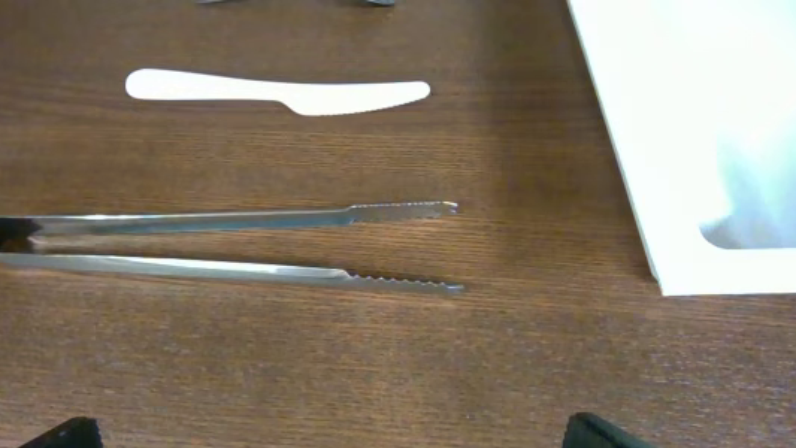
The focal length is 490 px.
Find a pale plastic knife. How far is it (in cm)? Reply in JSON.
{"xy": [153, 84], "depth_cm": 28.6}
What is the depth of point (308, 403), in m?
0.193
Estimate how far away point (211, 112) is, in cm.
27.1
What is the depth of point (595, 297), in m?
0.201
